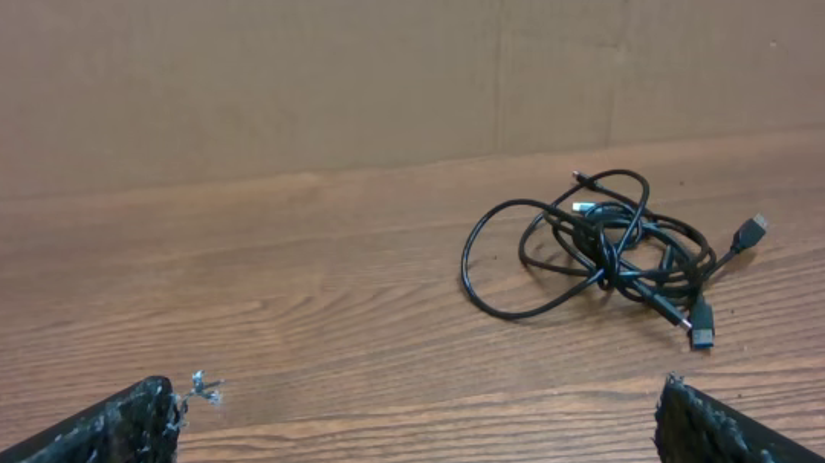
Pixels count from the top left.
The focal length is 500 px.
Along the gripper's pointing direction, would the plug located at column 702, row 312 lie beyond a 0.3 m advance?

no

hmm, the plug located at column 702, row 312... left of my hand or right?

right

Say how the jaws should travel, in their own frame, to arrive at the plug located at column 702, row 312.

right: 0.194 m, down: 0.130 m and forward: 0.213 m

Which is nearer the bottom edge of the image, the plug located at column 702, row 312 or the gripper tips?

the gripper tips

